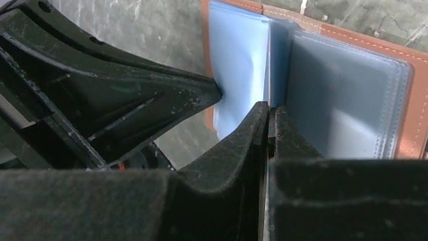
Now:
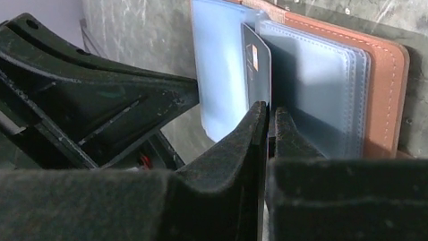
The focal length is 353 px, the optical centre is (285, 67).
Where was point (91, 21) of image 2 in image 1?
[61, 8]
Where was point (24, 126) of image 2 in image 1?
[34, 121]
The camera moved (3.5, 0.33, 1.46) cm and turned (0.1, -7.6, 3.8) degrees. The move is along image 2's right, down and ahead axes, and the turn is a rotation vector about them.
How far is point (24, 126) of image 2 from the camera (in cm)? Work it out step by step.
Same point in image 1: (34, 121)
Lens distortion: small
With the camera's turn undone = (34, 121) rotated by (-0.1, 7.6, -3.8) degrees = (102, 131)
Disparity in x = 102 - 24 = 78 px
Pixels from centre = 102 - 285 = -183 px
Depth = (focal length * move right - pixels from centre * move ahead) / disparity = (353 * 3.5 - (-183) * 1.46) / 78 = (1235.5 - (-267.18)) / 78 = 1502.68 / 78 = 19.3 cm
